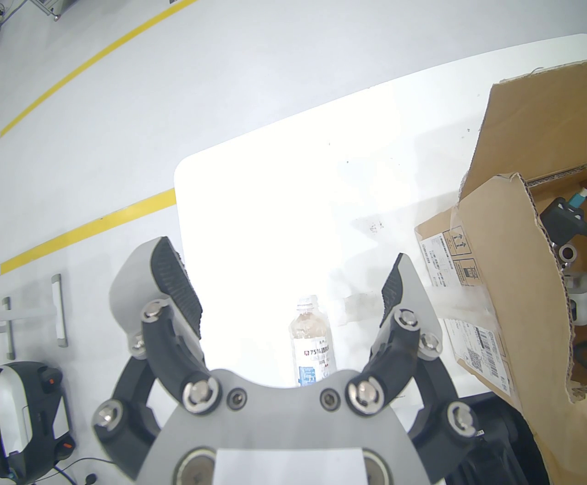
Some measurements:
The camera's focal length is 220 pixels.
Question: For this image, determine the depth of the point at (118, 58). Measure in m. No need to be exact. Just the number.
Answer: 1.47

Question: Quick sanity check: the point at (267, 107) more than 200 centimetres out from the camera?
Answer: no

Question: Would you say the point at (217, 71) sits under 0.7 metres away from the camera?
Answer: no

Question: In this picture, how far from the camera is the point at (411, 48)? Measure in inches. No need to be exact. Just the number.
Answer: 40

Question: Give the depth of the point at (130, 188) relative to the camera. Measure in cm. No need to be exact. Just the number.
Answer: 131

